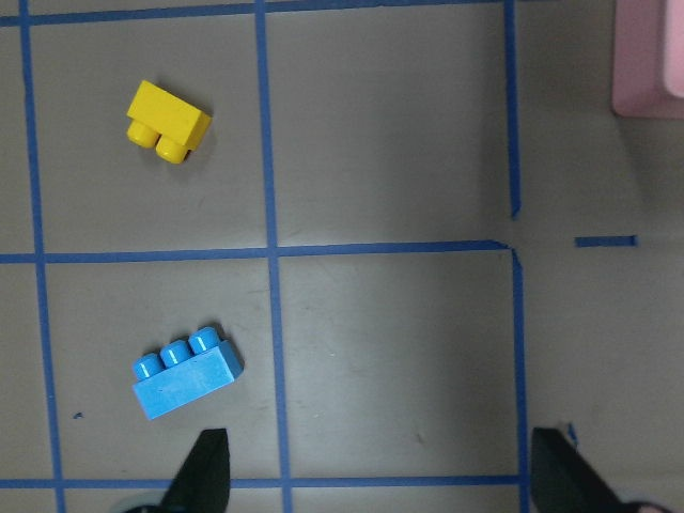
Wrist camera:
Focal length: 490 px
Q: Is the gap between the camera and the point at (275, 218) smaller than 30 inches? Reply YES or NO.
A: YES
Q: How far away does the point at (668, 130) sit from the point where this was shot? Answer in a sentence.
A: The point at (668, 130) has a depth from the camera of 18.8 inches.
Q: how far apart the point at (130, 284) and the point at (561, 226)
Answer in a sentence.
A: The Euclidean distance from the point at (130, 284) to the point at (561, 226) measures 17.2 inches.
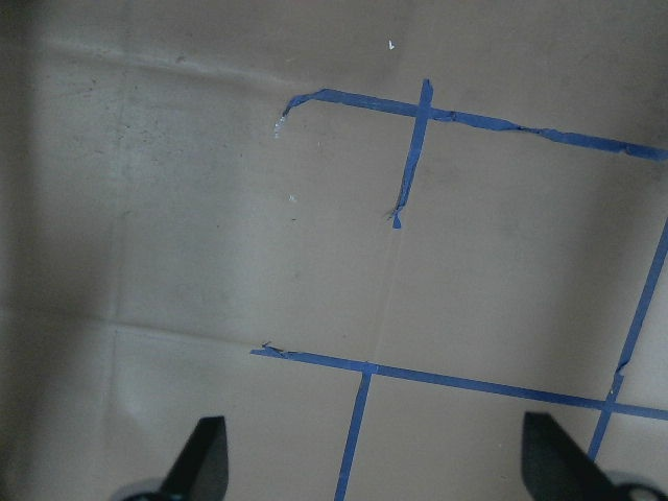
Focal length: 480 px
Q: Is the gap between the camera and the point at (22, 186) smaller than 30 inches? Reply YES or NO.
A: YES
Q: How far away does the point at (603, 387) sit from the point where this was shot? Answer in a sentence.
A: The point at (603, 387) has a depth from the camera of 18.6 inches.
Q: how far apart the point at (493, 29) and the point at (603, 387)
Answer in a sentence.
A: The Euclidean distance from the point at (493, 29) to the point at (603, 387) measures 13.9 inches.
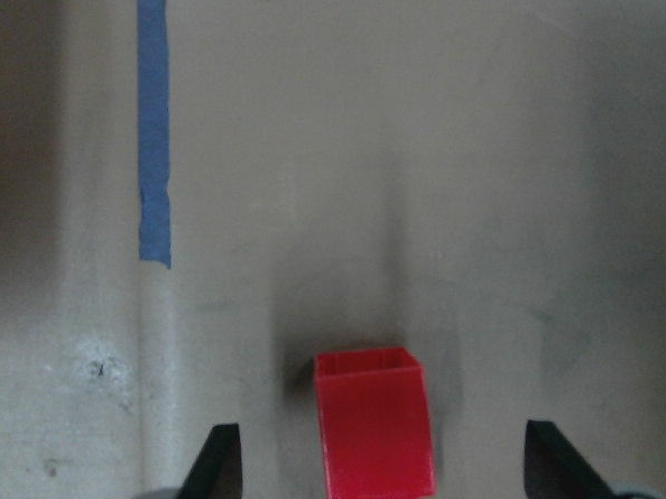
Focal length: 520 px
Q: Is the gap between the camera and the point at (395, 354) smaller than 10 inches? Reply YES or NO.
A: YES
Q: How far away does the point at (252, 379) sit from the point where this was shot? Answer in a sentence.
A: The point at (252, 379) has a depth from the camera of 6.9 inches.
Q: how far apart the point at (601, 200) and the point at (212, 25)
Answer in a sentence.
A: The Euclidean distance from the point at (601, 200) to the point at (212, 25) measures 5.8 inches.
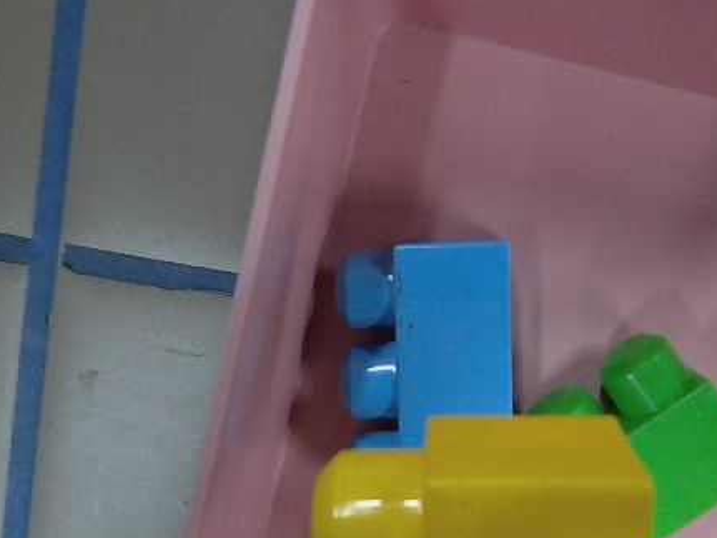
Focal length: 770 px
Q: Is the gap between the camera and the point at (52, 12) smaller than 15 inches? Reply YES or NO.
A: YES
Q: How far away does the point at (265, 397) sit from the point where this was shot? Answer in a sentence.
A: The point at (265, 397) has a depth from the camera of 9.3 inches.
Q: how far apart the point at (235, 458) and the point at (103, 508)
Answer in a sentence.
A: The Euclidean distance from the point at (235, 458) to the point at (103, 508) measures 4.7 inches.
